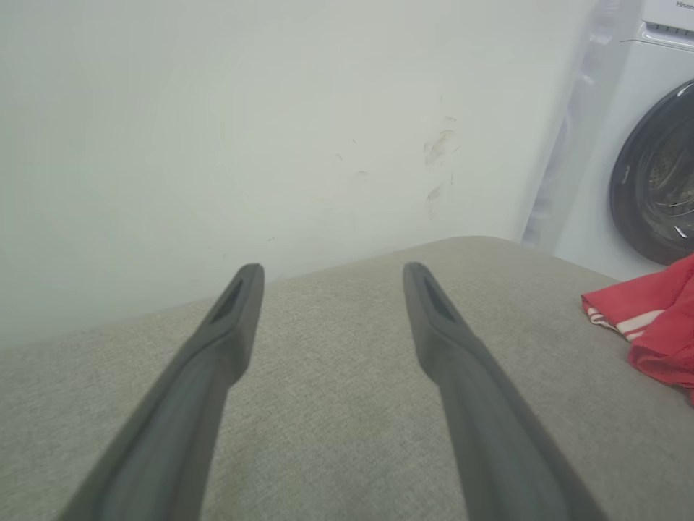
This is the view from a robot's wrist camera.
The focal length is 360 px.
In terms of depth, which comes first from the camera: the spot at (656, 259) or the spot at (277, 71)?
A: the spot at (656, 259) B: the spot at (277, 71)
=> B
In terms of depth, which comes first from the camera: the spot at (398, 183) or the spot at (603, 128)?
A: the spot at (398, 183) B: the spot at (603, 128)
=> A
In terms of depth, which comes first from the camera: the spot at (450, 197) or the spot at (159, 151)?
A: the spot at (450, 197) B: the spot at (159, 151)
=> B
If I'm looking through this camera, how far away is the spot at (91, 351)?
A: 14.3 inches B: 9.4 inches
=> B
